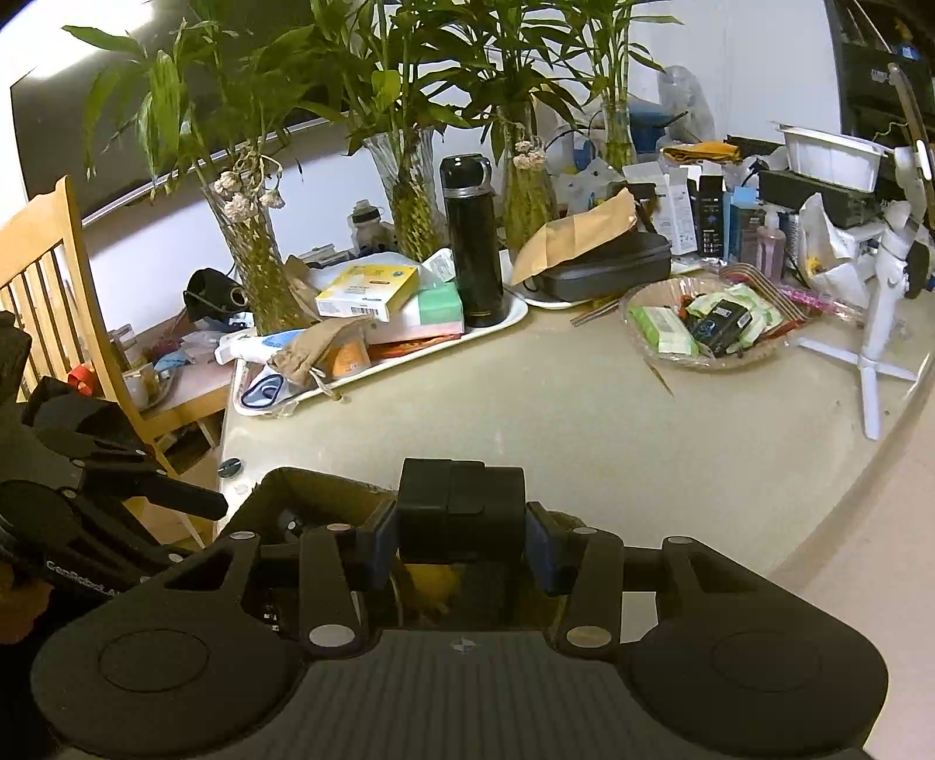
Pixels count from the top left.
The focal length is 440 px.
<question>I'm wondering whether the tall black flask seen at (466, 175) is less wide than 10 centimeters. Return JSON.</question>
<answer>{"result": true}</answer>
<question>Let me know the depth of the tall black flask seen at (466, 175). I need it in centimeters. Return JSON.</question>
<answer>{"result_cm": 49.1}</answer>
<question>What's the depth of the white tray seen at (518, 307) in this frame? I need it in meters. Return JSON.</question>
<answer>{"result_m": 0.626}</answer>
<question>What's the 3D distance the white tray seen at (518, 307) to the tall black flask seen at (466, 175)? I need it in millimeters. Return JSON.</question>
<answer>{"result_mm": 210}</answer>
